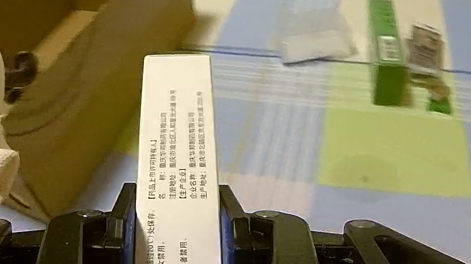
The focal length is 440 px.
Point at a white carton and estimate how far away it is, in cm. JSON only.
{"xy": [173, 129], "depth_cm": 13.7}
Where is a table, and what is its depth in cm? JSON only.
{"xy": [399, 153], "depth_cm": 37.0}
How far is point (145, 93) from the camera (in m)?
0.147
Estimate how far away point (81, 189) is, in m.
0.403
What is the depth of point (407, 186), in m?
0.341
